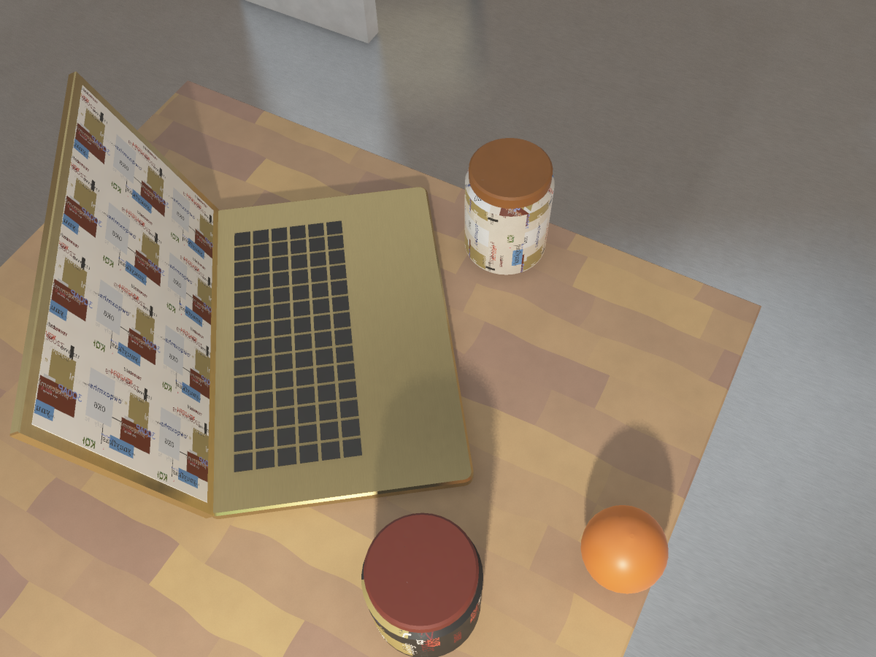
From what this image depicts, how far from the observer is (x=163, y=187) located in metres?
0.747

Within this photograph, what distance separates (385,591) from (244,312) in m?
0.335

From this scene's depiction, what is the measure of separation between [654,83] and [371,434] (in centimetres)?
152.4

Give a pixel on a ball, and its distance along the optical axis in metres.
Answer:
(624, 549), 0.589 metres

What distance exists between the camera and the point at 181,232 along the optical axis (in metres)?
0.753

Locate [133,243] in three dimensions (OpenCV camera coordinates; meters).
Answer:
(-0.259, -0.072, 0.673)

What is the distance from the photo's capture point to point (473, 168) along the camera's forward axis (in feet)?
2.364

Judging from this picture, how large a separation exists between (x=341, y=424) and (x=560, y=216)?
3.681 ft

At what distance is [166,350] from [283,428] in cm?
12.1

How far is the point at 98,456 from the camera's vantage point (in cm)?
55.7

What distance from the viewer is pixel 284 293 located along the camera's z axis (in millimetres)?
779

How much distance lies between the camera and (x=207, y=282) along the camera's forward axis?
30.34 inches

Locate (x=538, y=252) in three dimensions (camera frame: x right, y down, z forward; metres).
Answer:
(0.099, -0.075, 0.784)

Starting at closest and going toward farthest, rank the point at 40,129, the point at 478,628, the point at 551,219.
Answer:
1. the point at 478,628
2. the point at 551,219
3. the point at 40,129

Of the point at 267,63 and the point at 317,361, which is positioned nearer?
the point at 317,361

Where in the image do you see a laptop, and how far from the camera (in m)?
(234, 336), 0.755 m

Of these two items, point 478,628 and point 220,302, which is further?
point 220,302

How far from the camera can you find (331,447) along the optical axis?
0.693 metres

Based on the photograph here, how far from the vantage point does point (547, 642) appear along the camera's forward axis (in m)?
0.617
